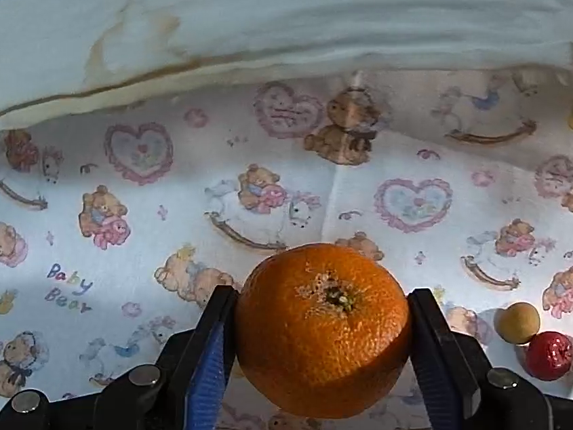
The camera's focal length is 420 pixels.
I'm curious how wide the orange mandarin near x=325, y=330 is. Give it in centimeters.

4.5 centimeters

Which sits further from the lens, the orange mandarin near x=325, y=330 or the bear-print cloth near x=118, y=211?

the bear-print cloth

